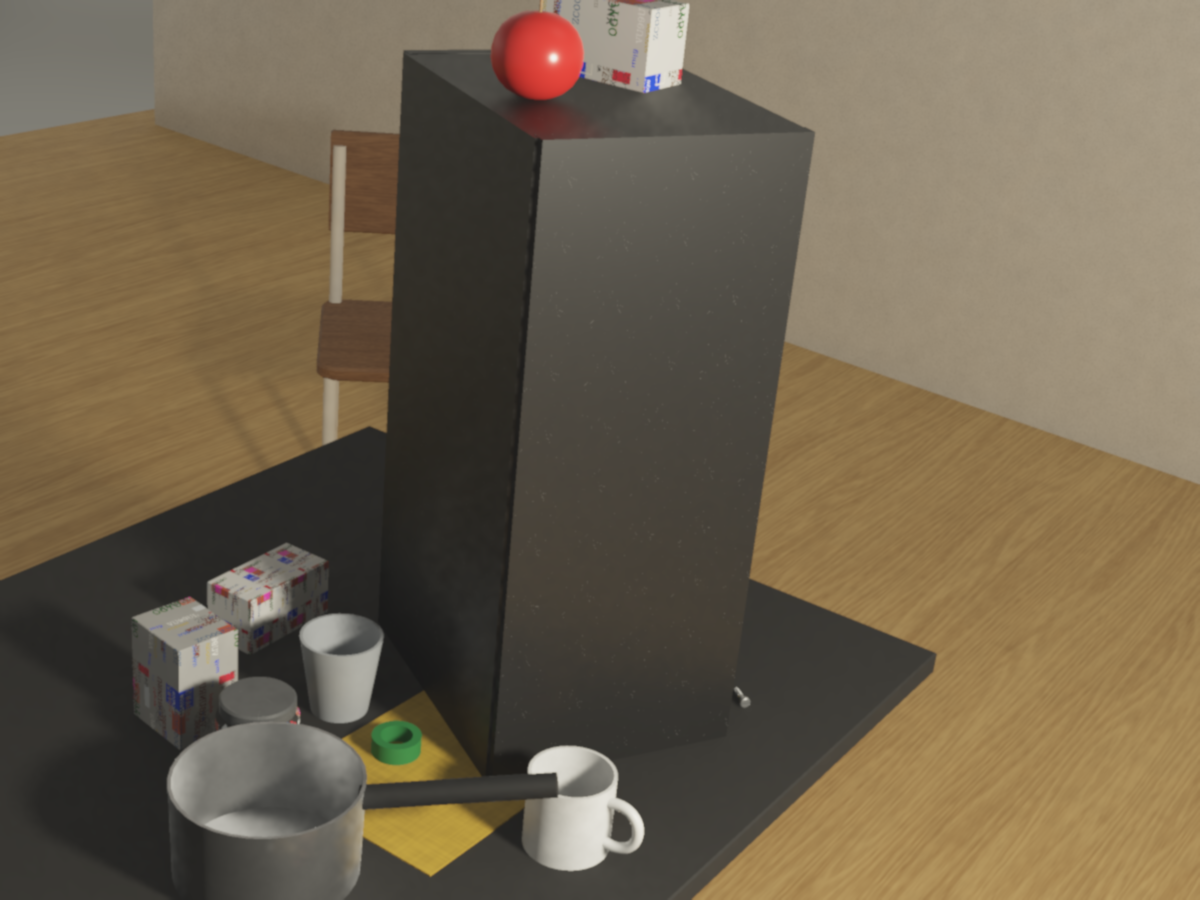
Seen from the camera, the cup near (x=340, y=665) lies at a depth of 1.67 m.
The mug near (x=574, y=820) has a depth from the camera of 1.51 m.
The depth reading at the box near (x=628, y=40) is 1.56 m.
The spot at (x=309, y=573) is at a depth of 1.85 m.
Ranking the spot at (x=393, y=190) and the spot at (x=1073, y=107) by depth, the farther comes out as the spot at (x=1073, y=107).
